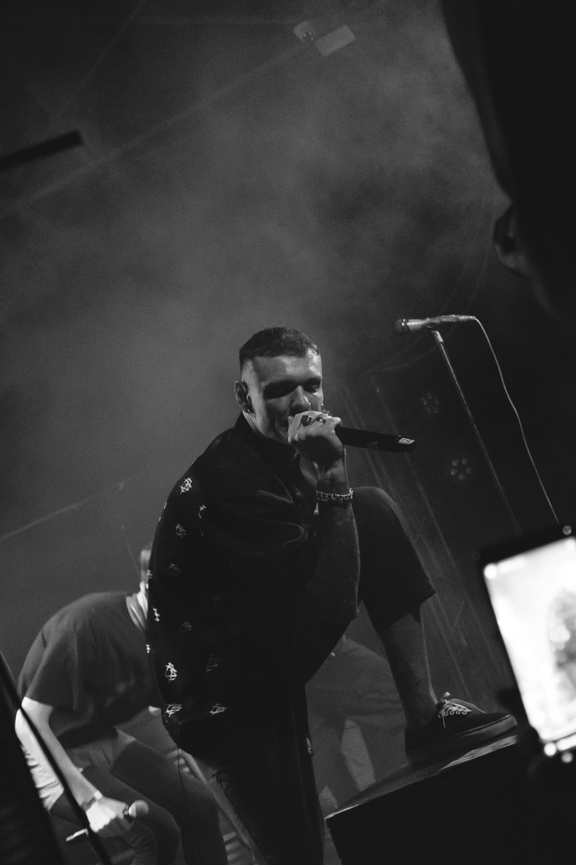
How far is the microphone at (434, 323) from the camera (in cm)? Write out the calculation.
Opposite edges: (394, 325), (475, 318)
Real span parallel to the image plane: about 23.5 cm
Span in the image = sqrt((475 - 394)^2 + (325 - 318)^2) = 81 px
Focal length: about 1420 px
Depth = focal length * real span / span in the image = 1420 * 23.5 / 81 = 412.0 cm
